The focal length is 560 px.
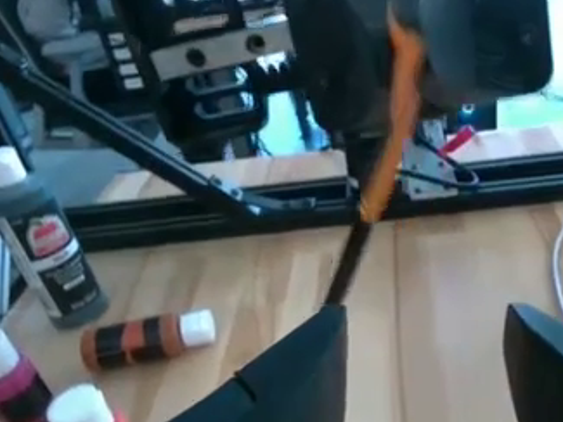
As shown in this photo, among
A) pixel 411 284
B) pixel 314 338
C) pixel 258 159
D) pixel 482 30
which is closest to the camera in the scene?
pixel 314 338

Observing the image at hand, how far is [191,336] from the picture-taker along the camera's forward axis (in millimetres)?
463

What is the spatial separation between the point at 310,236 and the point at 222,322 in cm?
13.8

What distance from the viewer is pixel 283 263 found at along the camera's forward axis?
557 mm

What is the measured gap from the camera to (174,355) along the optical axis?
471 mm

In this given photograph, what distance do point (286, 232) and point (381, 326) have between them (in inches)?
7.23

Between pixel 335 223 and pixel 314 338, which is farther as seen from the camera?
pixel 335 223

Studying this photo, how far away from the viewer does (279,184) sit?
65.6 centimetres

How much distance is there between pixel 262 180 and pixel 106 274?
20.7 cm

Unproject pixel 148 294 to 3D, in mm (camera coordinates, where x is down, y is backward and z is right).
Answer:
(80, -561, -123)

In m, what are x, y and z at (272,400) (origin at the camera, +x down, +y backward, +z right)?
(0.023, -0.068, -0.001)

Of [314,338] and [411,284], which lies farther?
[411,284]

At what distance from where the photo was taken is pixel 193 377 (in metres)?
0.452

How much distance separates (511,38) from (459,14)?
35mm

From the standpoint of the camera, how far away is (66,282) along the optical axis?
51.7 cm

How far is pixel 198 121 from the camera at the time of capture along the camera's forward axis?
20.5cm

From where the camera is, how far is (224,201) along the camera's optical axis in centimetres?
59.5

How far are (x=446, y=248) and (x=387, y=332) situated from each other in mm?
122

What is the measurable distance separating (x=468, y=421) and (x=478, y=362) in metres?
0.053

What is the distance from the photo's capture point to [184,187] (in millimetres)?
591

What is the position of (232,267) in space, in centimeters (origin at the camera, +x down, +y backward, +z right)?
(5.6, -57.0, -4.5)

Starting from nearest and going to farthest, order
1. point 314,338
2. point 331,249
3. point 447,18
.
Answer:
1. point 314,338
2. point 447,18
3. point 331,249

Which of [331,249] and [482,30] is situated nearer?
[482,30]
